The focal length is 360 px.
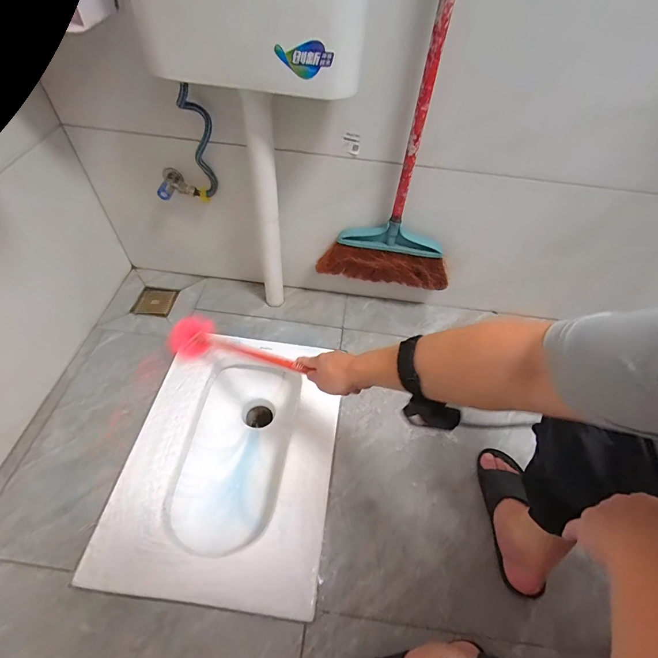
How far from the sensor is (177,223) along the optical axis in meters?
0.915

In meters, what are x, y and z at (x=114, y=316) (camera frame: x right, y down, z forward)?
(-0.569, -0.033, 0.961)

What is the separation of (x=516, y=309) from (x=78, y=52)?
1128mm

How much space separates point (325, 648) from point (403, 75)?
35.96 inches

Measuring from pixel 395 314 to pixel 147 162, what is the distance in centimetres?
69.9

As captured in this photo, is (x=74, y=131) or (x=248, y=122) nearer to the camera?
(x=248, y=122)

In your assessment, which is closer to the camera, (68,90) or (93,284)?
(68,90)

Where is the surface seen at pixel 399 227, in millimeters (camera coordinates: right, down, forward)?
(156, -224, 800)

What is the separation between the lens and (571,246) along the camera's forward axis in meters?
0.850

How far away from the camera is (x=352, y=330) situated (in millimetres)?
961

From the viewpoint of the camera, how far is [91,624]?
0.571 meters

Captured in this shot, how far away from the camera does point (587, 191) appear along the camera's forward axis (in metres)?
0.713

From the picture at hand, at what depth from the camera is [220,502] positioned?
0.771 m

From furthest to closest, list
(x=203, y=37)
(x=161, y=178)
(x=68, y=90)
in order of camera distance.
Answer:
(x=161, y=178) > (x=68, y=90) > (x=203, y=37)

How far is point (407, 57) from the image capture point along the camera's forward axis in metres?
0.566

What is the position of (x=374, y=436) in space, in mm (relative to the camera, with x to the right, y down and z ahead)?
(96, 229, 773)

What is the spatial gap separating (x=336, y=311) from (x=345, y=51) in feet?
1.923

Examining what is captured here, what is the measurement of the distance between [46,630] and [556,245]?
1.211 meters

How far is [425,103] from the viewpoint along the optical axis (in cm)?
60.6

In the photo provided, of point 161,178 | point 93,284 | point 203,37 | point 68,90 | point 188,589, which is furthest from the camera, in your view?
point 93,284

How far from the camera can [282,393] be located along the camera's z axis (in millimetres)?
955

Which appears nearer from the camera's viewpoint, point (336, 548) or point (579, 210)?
point (336, 548)

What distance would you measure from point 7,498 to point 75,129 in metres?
0.735
